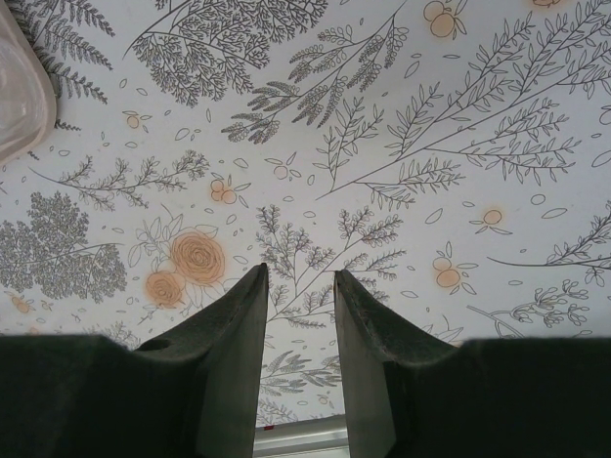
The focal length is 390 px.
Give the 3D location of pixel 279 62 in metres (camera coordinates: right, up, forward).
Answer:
(-0.013, 0.085, 0.195)

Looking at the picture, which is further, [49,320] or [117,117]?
[49,320]

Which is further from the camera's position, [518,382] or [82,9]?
[82,9]

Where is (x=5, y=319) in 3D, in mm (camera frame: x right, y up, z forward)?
(-257, -78, 326)

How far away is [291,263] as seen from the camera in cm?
24.0

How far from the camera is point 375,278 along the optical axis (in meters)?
0.231

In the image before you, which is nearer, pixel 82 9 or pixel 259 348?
pixel 259 348

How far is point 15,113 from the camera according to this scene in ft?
0.750

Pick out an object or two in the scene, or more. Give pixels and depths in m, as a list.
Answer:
- floral tabletop (381, 141): 0.199 m

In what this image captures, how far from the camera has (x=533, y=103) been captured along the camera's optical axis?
177 mm

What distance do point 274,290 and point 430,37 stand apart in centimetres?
16.8

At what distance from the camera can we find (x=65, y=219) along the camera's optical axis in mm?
268

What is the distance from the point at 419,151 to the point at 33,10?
228mm

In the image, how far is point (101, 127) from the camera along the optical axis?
233mm

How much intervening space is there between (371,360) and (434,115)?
15.5 centimetres

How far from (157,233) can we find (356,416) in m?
0.205

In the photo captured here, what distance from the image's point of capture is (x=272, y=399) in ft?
0.955

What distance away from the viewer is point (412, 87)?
0.609ft
